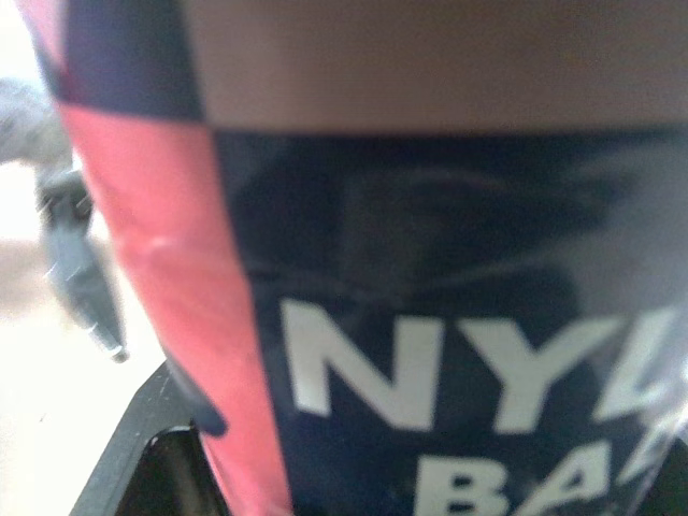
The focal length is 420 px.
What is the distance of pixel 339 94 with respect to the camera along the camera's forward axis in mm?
34

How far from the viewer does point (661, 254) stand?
0.128 ft

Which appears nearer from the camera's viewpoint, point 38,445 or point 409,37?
point 409,37

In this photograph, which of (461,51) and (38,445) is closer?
(461,51)

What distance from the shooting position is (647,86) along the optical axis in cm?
3.3

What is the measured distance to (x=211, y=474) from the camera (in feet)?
0.20

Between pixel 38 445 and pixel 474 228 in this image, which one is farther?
pixel 38 445

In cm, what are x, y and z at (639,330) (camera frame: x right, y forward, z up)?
(2.9, 4.2, -0.7)

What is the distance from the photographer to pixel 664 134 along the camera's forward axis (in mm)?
34

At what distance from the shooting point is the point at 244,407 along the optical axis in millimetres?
51

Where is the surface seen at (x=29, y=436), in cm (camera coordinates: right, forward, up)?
(-11.7, 15.5, -6.6)

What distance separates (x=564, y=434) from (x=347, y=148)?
0.131 ft

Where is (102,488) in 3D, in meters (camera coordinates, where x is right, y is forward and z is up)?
(-0.033, 0.057, -0.031)

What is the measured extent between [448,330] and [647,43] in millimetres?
28

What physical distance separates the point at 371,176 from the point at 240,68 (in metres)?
0.01

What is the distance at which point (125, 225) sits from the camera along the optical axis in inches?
1.81

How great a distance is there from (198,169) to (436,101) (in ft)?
0.07

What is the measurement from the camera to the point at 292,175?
0.120 feet

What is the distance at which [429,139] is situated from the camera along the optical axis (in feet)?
0.11
